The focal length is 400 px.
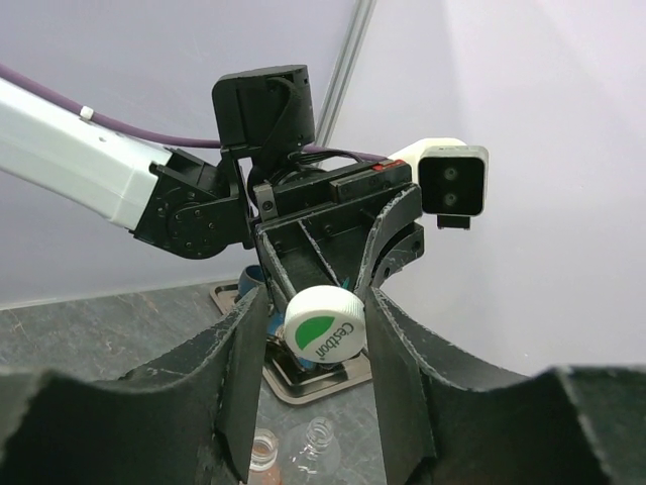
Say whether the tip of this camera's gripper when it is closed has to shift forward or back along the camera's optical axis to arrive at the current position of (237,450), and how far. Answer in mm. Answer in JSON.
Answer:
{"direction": "back", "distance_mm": 53}

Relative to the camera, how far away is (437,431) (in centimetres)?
6.2

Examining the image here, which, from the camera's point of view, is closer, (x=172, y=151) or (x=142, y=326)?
(x=172, y=151)

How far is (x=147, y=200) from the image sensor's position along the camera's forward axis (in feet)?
0.90

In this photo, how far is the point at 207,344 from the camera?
9.2 cm

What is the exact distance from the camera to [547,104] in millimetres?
606

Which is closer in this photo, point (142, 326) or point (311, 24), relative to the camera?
point (142, 326)

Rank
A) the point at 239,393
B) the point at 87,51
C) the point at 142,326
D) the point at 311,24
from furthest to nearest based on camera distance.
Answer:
the point at 311,24
the point at 142,326
the point at 87,51
the point at 239,393

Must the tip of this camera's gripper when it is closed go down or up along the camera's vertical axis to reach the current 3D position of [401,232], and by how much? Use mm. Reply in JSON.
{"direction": "up", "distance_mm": 27}

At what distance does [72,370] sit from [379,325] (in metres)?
0.62

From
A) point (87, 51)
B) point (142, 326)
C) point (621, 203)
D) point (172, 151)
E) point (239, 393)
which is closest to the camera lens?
point (239, 393)

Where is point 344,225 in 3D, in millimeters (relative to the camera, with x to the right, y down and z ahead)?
(13, -10, 226)

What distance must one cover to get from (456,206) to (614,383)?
244 millimetres

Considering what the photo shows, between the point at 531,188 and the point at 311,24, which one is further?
the point at 311,24

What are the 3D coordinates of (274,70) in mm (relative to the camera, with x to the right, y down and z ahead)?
(-32, -116, 264)

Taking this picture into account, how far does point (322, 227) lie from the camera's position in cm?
22.0

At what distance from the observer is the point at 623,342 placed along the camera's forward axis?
0.55 metres

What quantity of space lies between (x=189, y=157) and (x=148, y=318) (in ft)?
1.68

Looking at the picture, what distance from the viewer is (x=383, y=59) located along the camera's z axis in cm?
82.8

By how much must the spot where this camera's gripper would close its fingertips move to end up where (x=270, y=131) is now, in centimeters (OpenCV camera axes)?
(-3.3, -9.8, 12.4)

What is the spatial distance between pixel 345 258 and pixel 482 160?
112mm

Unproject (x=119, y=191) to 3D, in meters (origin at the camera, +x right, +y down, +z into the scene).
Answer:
(-0.140, -0.036, 0.272)

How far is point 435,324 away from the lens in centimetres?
76.6

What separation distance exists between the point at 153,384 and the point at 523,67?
2.403 ft

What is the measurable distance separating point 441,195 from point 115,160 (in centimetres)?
22.2

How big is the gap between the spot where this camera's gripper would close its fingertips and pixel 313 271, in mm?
50

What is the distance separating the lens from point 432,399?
0.06m
